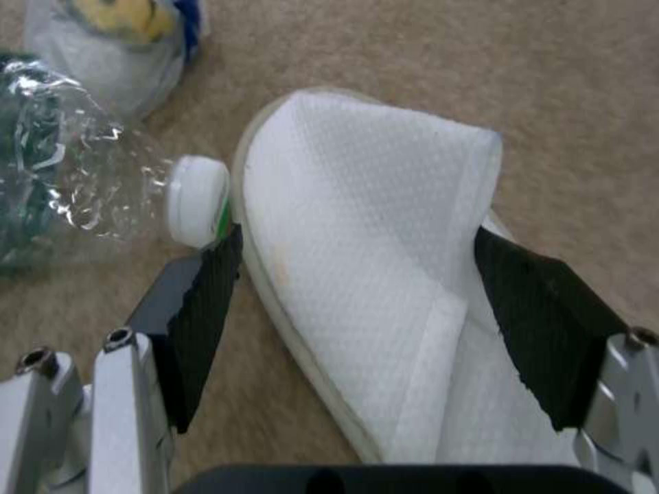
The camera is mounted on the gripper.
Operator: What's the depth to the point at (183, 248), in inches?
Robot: Approximately 6.8 inches.
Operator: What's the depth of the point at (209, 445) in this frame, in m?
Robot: Approximately 0.133 meters.
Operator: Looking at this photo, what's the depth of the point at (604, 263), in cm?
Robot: Approximately 17.0 centimeters.
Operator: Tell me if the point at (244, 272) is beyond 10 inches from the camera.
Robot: No.
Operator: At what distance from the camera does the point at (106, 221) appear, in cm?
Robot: Approximately 17.4 centimeters.
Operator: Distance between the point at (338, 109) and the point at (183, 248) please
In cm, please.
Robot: Approximately 9.6 centimeters.
